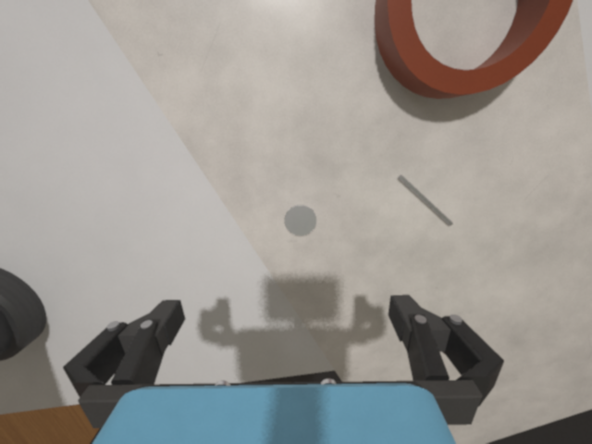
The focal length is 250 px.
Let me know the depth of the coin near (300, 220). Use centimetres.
20.2 cm

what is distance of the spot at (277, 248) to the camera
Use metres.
0.212 m

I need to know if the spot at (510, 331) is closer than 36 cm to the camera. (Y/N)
Y

